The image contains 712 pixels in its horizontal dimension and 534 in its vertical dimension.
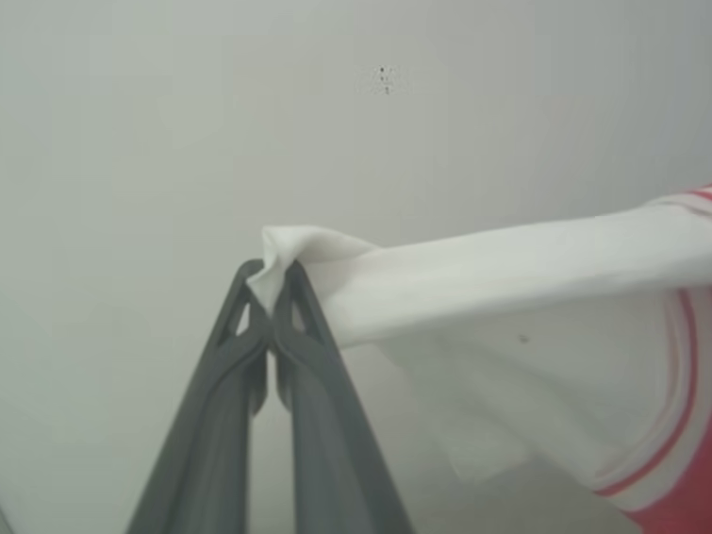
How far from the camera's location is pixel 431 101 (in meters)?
0.617

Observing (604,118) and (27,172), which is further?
(604,118)

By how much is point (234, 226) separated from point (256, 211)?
3.6 centimetres

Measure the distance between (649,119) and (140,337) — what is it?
770mm

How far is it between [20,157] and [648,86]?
855 mm

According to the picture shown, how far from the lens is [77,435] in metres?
0.646

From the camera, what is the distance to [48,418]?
634 mm

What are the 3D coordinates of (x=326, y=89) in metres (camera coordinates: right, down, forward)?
(-0.038, -0.234, 0.593)

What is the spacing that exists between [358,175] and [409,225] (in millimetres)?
98

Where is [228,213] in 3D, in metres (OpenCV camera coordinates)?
(-0.173, -0.072, 0.608)

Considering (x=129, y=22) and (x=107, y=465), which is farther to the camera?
(x=107, y=465)

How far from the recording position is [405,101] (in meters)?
0.612

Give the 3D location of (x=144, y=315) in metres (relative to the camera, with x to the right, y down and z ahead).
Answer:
(-0.297, 0.070, 0.620)

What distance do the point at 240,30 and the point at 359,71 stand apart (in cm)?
16.3

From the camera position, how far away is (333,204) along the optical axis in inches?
24.67

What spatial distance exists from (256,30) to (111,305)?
422 millimetres

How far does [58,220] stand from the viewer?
57.3cm

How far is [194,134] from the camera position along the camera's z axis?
1.897ft

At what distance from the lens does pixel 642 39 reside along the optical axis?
2.105ft

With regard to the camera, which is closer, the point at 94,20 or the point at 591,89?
the point at 94,20

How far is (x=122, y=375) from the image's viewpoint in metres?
0.635
